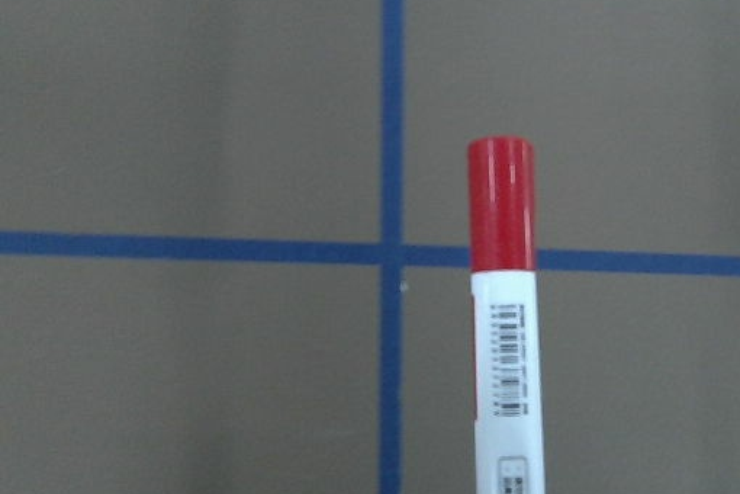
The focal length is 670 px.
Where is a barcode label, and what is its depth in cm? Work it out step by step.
Position in the image: (508, 317)
Edge pixels: (506, 304), (510, 415)
Apparent span = √((510 - 506)² + (415 - 304)²) = 111 px
Real span ≈ 2.3 cm
Depth = focal length × real span / apparent span = 670 × 2.3 / 111 = 13.9 cm
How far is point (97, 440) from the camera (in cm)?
29.1
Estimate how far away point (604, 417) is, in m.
0.33
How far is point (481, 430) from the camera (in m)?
0.14
